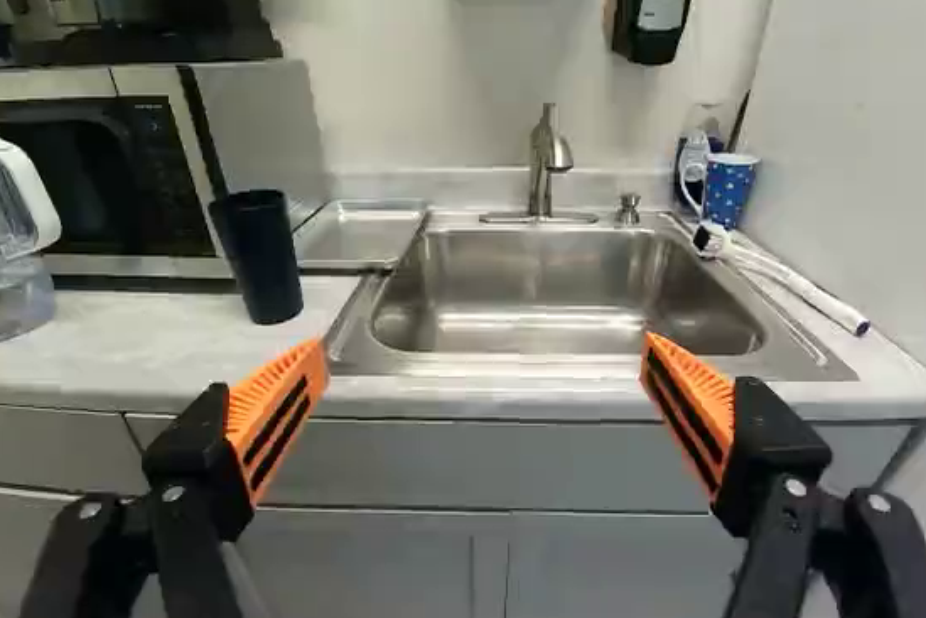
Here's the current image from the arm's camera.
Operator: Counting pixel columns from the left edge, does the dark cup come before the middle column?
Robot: Yes
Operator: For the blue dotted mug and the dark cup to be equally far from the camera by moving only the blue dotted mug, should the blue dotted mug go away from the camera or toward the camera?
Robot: Toward the camera
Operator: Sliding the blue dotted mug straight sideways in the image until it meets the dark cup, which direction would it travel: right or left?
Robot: Left
